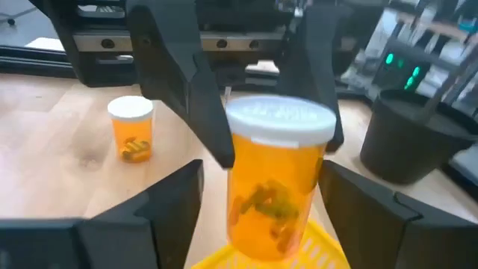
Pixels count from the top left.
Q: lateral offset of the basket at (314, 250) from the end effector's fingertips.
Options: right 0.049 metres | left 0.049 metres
right 0.049 metres
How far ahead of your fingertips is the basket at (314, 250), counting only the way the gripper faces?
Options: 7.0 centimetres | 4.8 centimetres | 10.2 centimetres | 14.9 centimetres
4.8 centimetres
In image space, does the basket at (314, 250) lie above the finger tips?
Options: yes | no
no
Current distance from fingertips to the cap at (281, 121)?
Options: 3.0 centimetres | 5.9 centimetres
3.0 centimetres
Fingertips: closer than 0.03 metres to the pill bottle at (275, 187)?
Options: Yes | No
Yes
